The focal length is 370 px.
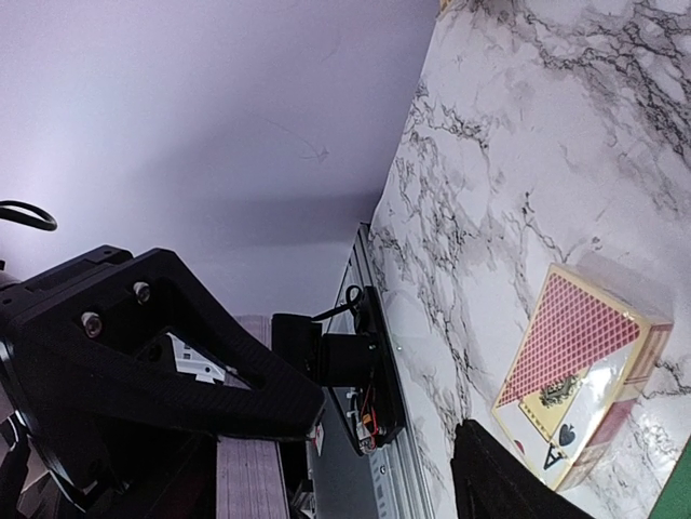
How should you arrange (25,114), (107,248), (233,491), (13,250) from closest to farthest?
(233,491), (107,248), (25,114), (13,250)

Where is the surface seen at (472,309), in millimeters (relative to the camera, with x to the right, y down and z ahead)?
(97, 38, 253)

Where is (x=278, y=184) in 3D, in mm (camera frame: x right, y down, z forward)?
(-84, -104, 525)

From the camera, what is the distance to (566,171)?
6.77 inches

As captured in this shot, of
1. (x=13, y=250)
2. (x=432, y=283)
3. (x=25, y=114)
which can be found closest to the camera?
(x=432, y=283)

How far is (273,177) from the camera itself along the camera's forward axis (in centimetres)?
51.8

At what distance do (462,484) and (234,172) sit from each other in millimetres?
492

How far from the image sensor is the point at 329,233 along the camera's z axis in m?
0.594

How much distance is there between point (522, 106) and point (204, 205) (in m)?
0.462

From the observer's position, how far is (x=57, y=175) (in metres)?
0.466

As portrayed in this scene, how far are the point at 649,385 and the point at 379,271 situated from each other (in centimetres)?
36.4

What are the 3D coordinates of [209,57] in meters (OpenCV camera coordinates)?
(-0.153, -0.239, 0.387)

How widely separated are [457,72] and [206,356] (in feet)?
1.035

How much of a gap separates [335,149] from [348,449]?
42.6 cm

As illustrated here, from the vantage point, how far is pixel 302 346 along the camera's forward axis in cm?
37.4

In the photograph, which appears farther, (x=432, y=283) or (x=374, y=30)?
(x=374, y=30)

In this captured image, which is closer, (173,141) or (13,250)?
(173,141)

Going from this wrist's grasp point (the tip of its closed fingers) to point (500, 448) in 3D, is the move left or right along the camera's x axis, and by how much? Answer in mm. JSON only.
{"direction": "right", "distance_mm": 38}

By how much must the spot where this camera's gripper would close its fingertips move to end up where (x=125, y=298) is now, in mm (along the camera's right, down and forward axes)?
(-61, -40, 0)

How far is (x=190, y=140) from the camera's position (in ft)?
1.514

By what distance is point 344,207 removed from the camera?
56.2 cm

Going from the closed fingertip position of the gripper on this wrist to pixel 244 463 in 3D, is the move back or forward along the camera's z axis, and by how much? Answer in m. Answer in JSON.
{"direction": "back", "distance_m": 0.023}

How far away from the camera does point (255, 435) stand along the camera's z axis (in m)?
0.076

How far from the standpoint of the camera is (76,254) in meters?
0.586

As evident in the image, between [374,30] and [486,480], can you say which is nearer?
[486,480]

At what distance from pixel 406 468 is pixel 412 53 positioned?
462 mm

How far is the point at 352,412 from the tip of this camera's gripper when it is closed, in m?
0.414
